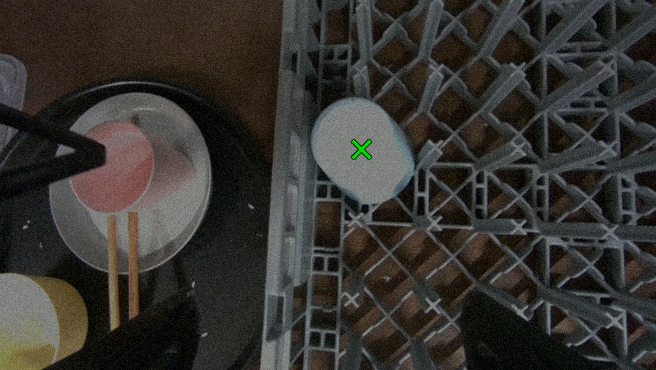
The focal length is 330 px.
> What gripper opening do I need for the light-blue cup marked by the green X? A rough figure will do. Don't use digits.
Fifty-seven millimetres
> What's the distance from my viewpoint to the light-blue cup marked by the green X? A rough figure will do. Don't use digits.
Two hundred nineteen millimetres
